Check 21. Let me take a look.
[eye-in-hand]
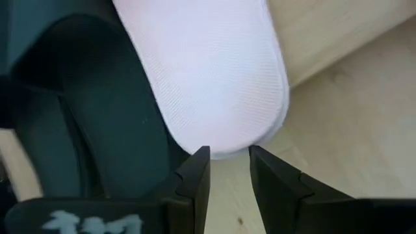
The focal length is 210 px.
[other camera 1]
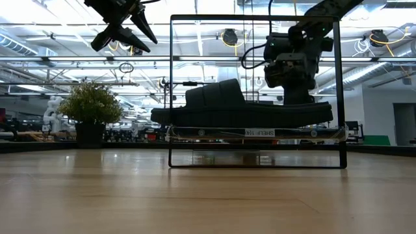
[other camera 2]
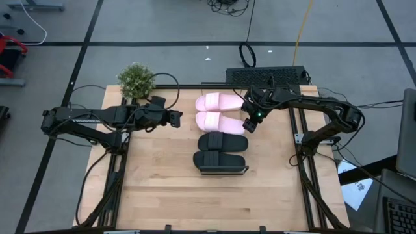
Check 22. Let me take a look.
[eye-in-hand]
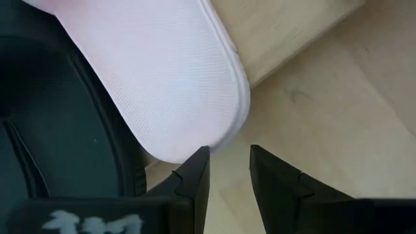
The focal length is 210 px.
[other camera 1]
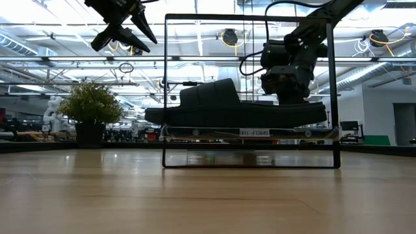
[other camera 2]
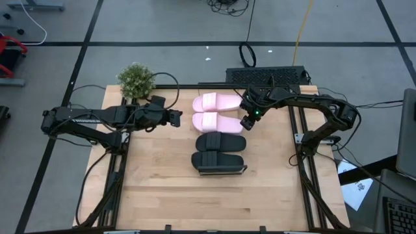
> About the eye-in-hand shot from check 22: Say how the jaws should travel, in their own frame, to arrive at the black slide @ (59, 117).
Left 0.119 m, up 0.003 m and forward 0.046 m.
